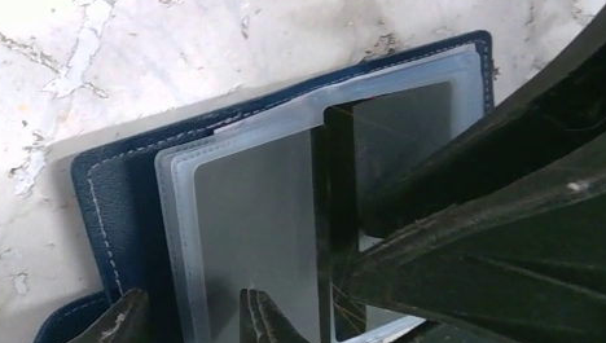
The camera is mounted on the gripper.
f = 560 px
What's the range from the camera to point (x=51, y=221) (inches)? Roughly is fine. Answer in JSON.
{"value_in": 5}

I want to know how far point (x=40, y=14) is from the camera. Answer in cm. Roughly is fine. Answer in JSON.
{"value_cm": 13}

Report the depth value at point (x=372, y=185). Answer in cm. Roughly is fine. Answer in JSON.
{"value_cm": 19}

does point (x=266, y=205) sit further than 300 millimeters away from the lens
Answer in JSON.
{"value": false}

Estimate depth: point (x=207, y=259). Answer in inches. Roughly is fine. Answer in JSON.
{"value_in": 6}

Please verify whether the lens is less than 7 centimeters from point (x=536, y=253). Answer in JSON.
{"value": false}

